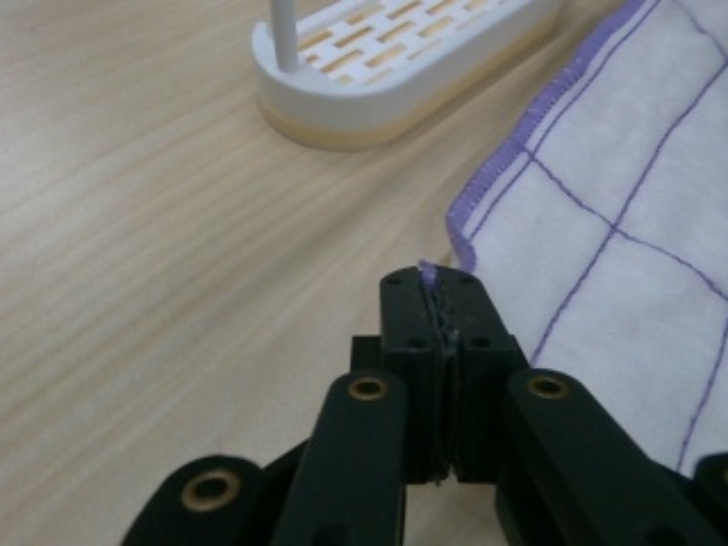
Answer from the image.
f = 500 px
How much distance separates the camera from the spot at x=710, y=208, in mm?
170 mm
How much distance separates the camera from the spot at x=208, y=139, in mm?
187 mm
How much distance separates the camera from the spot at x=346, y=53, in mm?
199 mm
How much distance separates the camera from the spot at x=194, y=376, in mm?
136 mm
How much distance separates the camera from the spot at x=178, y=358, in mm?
138 mm
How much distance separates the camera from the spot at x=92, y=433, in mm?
127 mm
